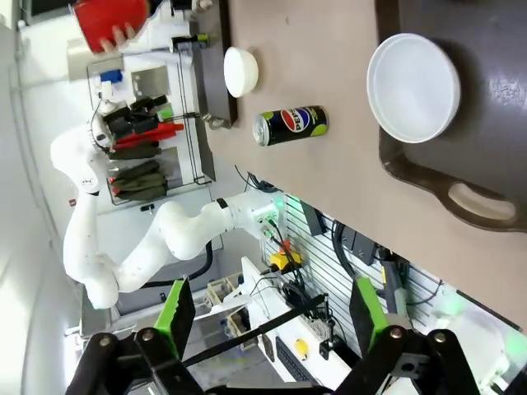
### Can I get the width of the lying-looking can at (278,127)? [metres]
0.048

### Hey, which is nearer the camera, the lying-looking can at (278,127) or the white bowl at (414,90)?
white bowl

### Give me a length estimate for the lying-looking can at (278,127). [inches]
4.9

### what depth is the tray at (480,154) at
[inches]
10.1

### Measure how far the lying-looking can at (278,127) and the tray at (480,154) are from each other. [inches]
11.1

